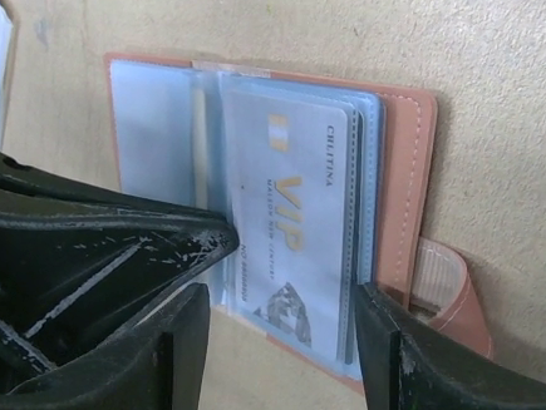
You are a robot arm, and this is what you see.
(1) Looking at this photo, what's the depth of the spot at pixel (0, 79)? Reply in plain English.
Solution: 32.5 centimetres, roughly.
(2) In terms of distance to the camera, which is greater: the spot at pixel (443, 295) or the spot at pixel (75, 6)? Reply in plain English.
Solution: The spot at pixel (75, 6), I'd say.
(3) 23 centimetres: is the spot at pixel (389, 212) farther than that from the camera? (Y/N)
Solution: N
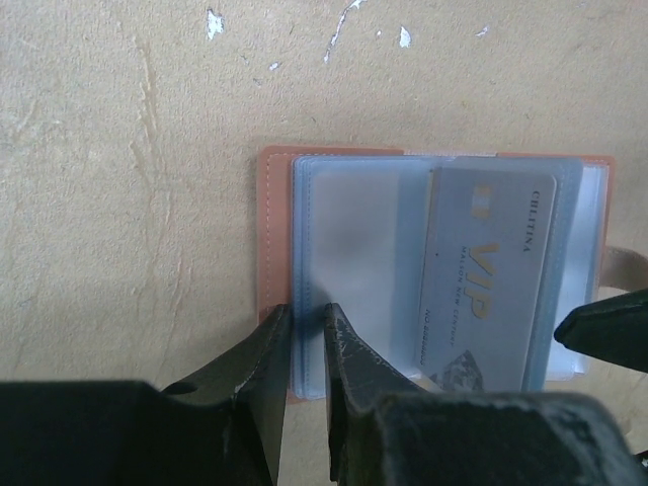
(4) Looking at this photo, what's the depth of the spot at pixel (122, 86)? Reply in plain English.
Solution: 12.3 centimetres, roughly.
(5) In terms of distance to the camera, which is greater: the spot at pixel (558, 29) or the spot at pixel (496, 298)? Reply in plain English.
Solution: The spot at pixel (558, 29), I'd say.
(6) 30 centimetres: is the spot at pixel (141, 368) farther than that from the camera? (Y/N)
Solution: N
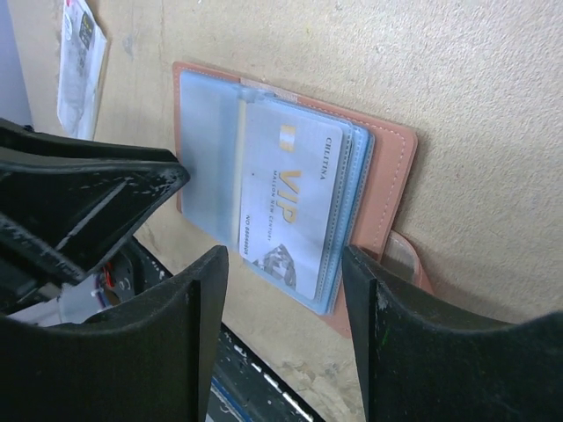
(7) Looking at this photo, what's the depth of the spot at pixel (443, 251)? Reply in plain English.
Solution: 13.1 centimetres, roughly.
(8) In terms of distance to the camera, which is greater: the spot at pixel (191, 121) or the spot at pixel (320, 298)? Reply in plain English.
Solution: The spot at pixel (191, 121), I'd say.
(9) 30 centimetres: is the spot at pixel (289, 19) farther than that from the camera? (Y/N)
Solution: N
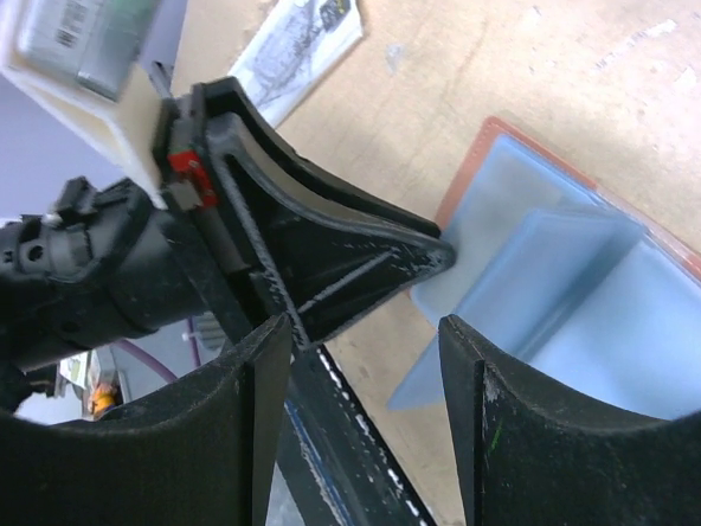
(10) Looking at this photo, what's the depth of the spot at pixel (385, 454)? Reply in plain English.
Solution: 27.6 centimetres, roughly.
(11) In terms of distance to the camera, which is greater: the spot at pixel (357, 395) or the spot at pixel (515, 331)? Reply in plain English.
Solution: The spot at pixel (357, 395), I'd say.
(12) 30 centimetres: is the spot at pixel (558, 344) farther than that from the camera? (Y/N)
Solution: N
